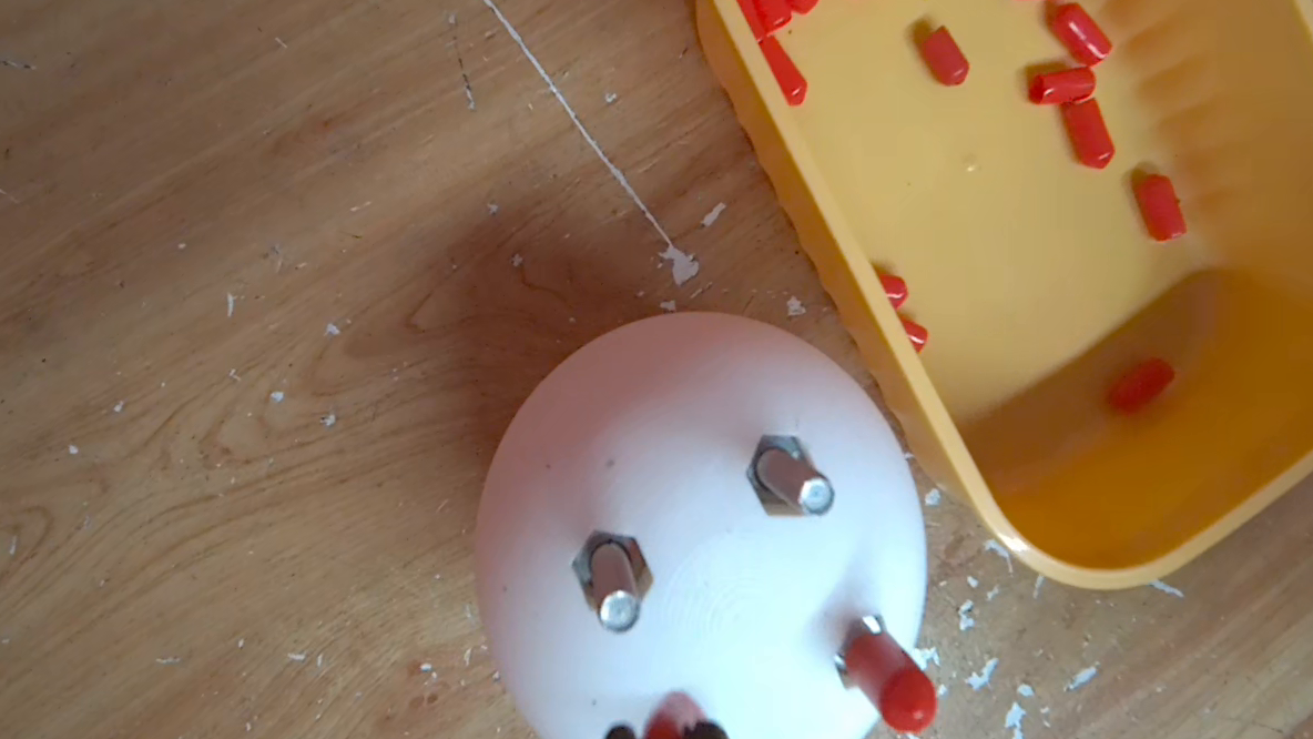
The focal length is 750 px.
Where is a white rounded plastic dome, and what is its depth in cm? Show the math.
Pixel: (630, 443)
Opposite edges: (479, 515), (924, 590)
Size in pixels = sqrt((924 - 479)**2 + (590 - 515)**2) = 451 px
Physical size ~ 10.6 cm
Distance = focal length * physical size / size in pixels = 750 * 10.6 / 451 = 17.6 cm
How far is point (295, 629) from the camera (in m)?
0.246
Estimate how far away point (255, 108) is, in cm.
24.5
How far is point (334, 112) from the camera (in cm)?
24.8
